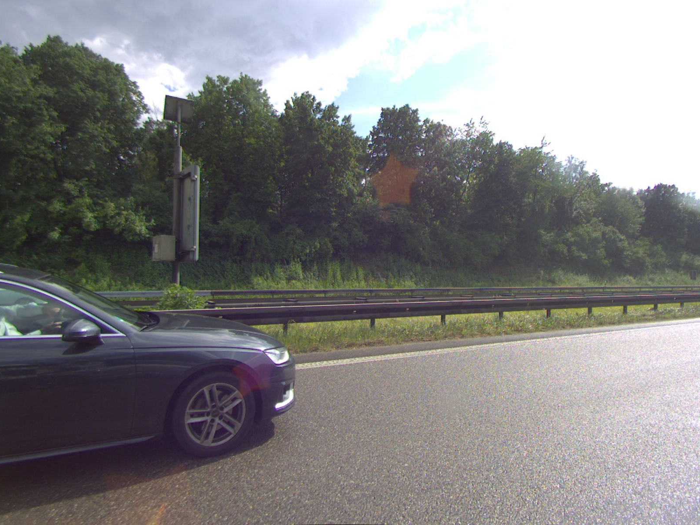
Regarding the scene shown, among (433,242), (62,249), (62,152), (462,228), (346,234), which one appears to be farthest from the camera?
(462,228)

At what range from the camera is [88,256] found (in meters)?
28.7

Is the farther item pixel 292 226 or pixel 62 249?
pixel 292 226

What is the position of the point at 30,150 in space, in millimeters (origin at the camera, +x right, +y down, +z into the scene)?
(-22430, -7538, 30049)

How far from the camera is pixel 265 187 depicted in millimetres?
37398

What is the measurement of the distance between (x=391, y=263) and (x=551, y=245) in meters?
25.7

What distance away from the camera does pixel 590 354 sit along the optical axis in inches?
287

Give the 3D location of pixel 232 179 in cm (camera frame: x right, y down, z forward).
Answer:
(-1173, -796, 4295)

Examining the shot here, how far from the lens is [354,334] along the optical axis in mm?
8080

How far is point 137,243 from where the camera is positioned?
31352 millimetres

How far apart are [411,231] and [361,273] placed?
9.82 meters

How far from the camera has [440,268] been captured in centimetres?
4378

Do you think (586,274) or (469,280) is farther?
(586,274)

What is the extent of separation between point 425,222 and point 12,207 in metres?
39.3

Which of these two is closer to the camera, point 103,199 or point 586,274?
point 103,199

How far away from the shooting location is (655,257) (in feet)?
215

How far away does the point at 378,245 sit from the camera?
150 feet

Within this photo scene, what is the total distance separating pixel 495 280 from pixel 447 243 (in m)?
6.35

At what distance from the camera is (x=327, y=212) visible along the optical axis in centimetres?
4148

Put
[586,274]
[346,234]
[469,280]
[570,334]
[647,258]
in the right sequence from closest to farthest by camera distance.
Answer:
[570,334] < [346,234] < [469,280] < [586,274] < [647,258]

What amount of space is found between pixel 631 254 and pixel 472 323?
67.8 metres

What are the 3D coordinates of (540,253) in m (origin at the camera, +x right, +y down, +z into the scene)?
(24.08, -1.16, 54.84)

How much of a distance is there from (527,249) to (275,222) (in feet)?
104
